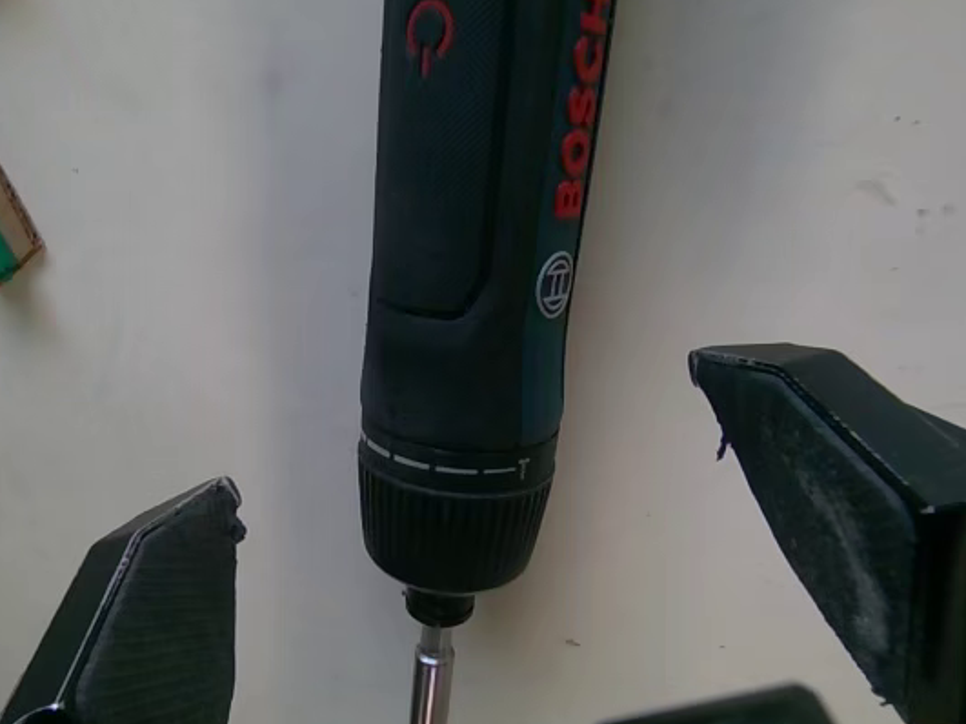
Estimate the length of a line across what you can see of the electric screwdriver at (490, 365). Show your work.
Real size ≈ 3.5 cm
Opposite edges: (364, 358), (563, 370)
Size in the image = √((563 - 364)² + (370 - 358)²) = 199 px
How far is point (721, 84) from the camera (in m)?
0.119
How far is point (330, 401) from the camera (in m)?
0.164
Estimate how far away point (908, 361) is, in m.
0.121
